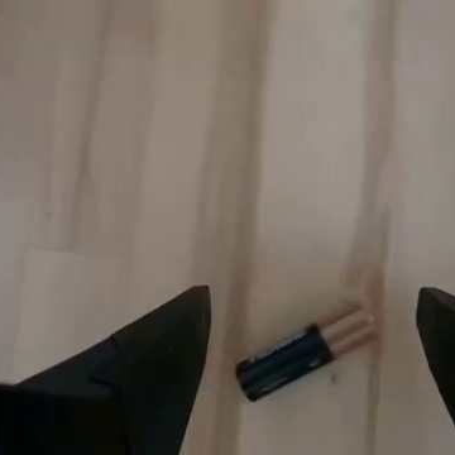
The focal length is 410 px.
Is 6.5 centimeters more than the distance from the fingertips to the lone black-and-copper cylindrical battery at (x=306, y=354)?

yes

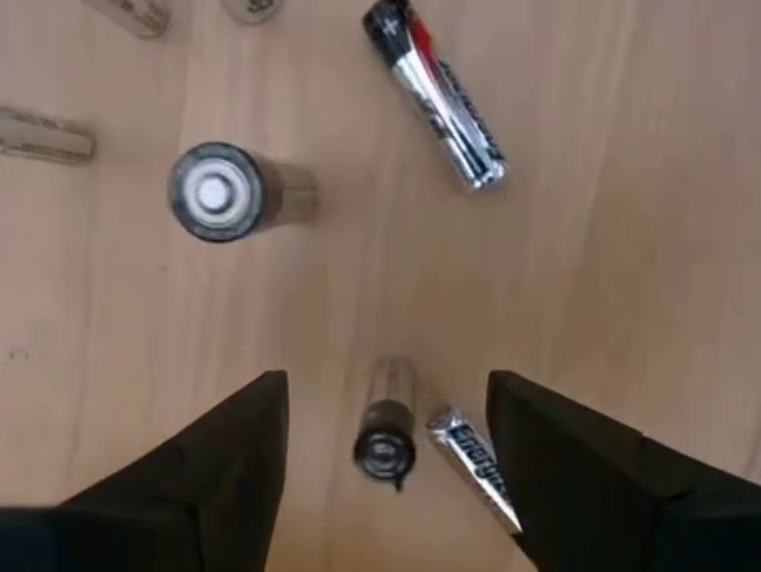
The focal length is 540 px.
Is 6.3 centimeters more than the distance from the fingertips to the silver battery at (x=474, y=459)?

yes

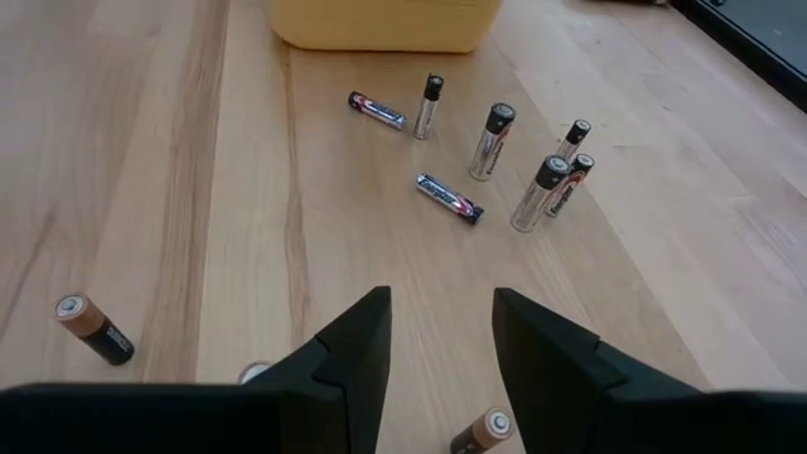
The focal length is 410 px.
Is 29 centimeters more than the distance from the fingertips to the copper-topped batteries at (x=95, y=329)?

yes

